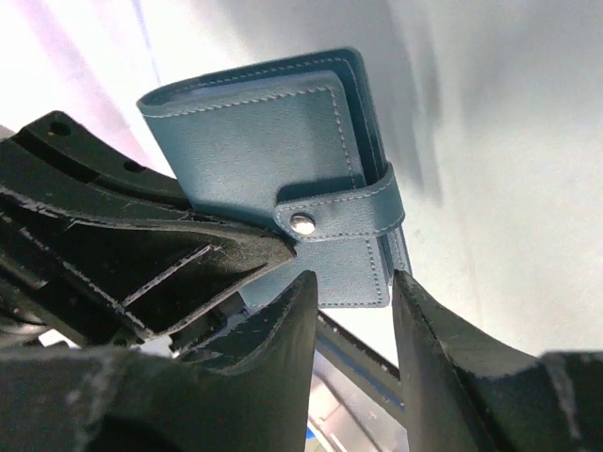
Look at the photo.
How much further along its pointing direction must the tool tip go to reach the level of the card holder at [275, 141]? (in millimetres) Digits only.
26
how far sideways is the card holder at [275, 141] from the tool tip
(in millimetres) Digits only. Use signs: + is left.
+26
